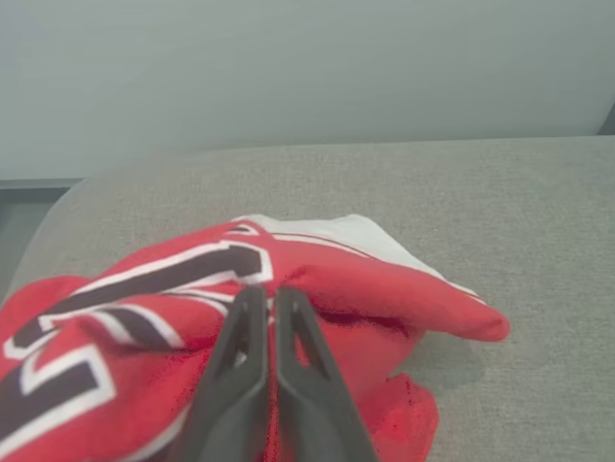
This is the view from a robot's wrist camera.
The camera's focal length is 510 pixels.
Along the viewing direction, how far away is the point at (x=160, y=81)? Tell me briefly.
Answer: Close to 61.1 cm.
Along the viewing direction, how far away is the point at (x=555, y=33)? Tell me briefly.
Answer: Close to 55.9 cm.
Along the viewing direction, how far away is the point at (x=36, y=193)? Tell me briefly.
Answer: Close to 78.2 cm.
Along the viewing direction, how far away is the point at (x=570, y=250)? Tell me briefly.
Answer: Close to 29.7 cm.
